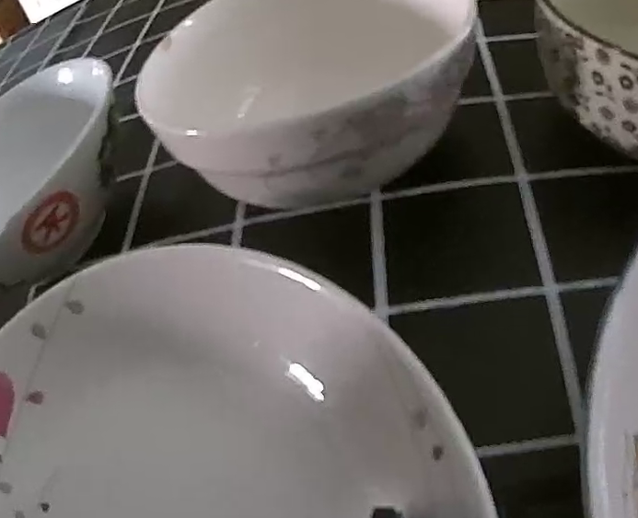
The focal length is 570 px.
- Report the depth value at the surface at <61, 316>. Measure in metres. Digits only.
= 0.163
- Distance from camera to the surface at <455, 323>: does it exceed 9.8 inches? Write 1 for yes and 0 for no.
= 0
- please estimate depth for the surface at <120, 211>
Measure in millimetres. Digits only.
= 234
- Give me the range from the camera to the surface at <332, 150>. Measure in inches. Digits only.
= 5.9
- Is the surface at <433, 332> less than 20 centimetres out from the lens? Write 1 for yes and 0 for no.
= 1
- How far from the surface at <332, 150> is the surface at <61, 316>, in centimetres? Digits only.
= 9.6
